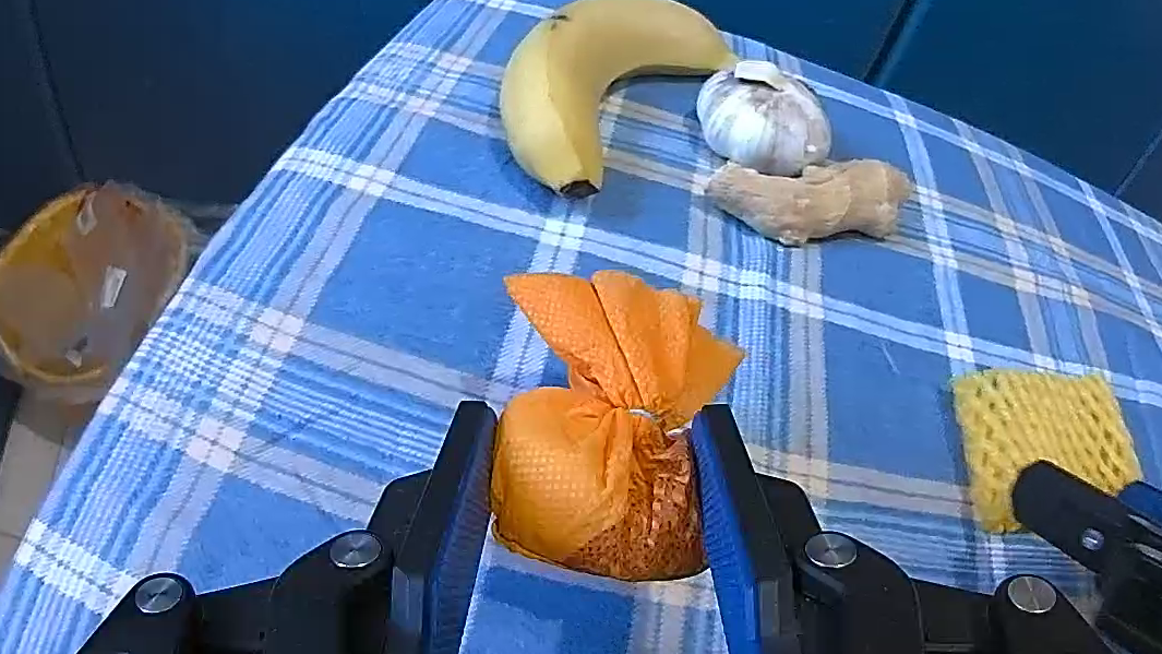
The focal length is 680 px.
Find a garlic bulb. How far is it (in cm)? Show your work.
Position in the image: (764, 119)
Endpoints: (701, 87), (829, 151)
Span in the image = sqrt((829 - 701)^2 + (151 - 87)^2) = 143 px
True span ≈ 5.7 cm
Depth = focal length * true span / span in the image = 680 * 5.7 / 143 = 27.1 cm
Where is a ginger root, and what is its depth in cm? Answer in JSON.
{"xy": [836, 198], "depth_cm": 23.9}
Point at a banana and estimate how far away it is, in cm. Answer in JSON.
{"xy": [594, 40], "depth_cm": 25.4}
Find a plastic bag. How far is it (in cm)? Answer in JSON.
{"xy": [55, 301], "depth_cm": 48.6}
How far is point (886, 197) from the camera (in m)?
0.248
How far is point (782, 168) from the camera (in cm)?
25.2
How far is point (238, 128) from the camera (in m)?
0.530
